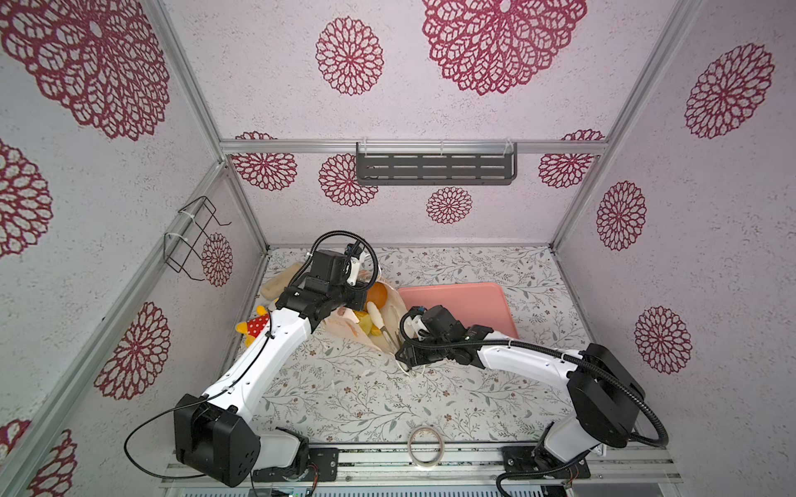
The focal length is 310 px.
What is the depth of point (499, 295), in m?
1.087
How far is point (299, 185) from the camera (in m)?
1.069
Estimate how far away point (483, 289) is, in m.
1.118
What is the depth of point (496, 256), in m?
1.211
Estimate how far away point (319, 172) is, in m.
1.038
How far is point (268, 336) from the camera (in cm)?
48.9
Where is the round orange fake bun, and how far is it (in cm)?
(377, 293), 93.2 cm
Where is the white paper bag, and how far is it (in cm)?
(396, 311), 95.9 cm
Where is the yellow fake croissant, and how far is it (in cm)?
(363, 319), 88.1 cm
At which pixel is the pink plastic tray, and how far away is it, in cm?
(488, 307), 105.9 cm
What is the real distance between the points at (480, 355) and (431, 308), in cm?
15.5
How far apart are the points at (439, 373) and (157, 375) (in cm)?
72.0
